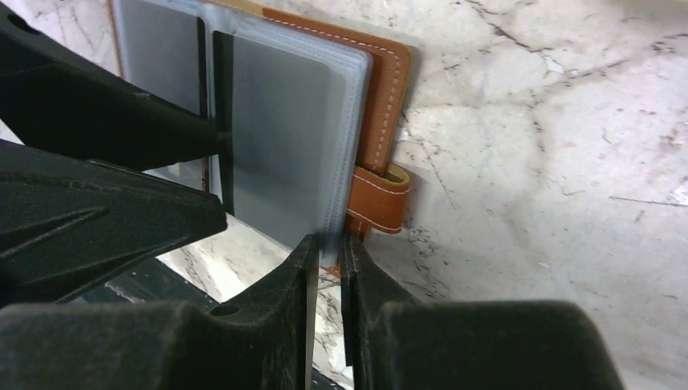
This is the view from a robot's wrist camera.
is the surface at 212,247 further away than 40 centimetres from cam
no
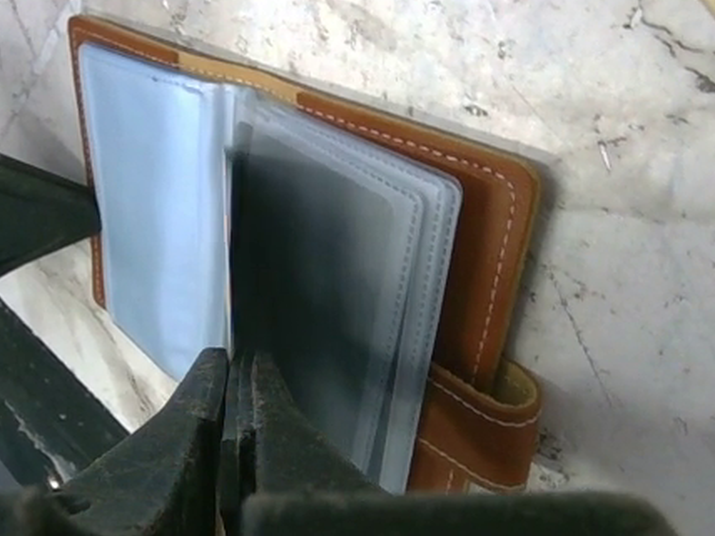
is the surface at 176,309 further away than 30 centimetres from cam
no
